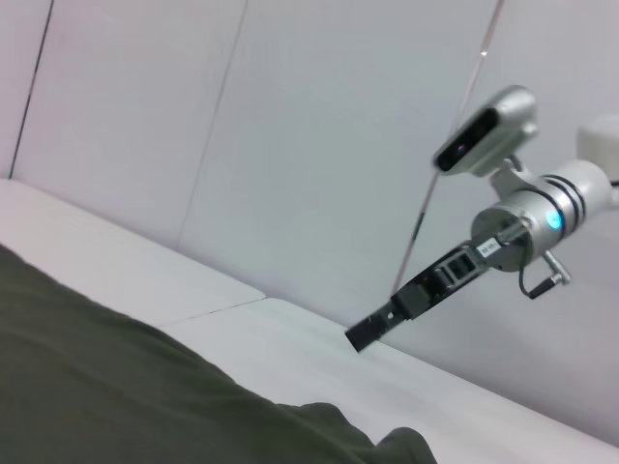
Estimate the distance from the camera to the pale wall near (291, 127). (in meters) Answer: ~0.884 meters
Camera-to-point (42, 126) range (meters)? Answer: ~1.060 meters
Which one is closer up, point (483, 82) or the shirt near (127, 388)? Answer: the shirt near (127, 388)
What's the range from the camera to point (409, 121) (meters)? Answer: ~0.816 meters
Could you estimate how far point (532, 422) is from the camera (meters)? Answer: ~0.726 meters
